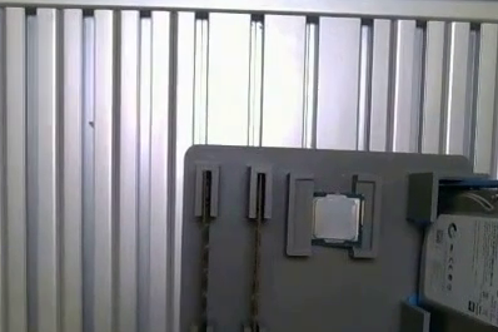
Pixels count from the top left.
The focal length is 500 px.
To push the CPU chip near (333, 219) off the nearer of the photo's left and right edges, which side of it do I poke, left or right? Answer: left
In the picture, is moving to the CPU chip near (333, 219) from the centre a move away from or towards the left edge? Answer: away from
